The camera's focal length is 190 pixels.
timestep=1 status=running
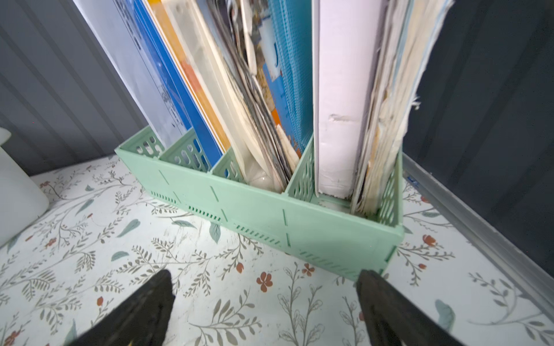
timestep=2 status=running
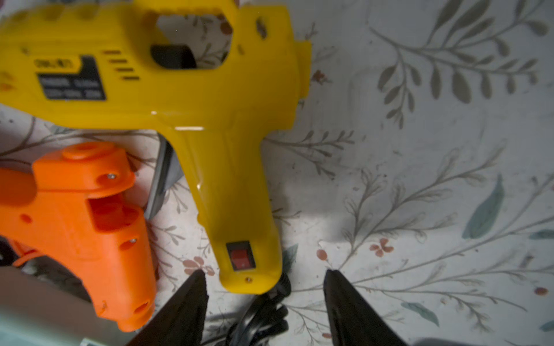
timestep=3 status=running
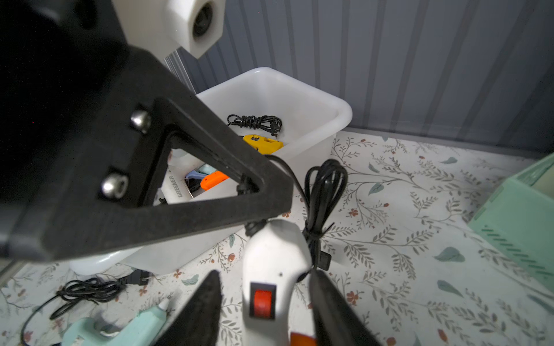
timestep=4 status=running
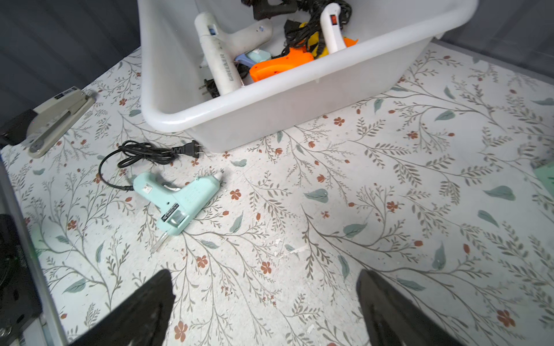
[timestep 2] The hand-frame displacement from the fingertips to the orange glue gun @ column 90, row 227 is 8.3 cm left, 2.5 cm up and 0.6 cm forward.
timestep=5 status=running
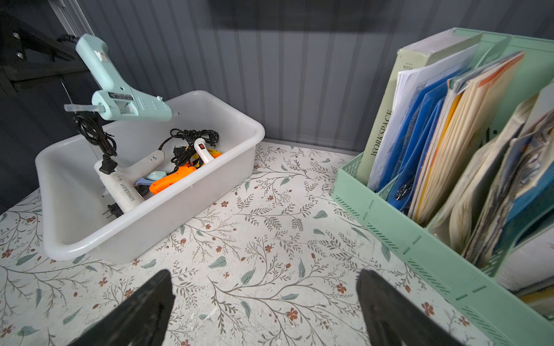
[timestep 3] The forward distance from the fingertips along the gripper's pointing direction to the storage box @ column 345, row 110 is 23.6 cm.
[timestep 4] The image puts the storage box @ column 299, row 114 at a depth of 29.0 cm.
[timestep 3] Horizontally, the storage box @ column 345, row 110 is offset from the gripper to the right.
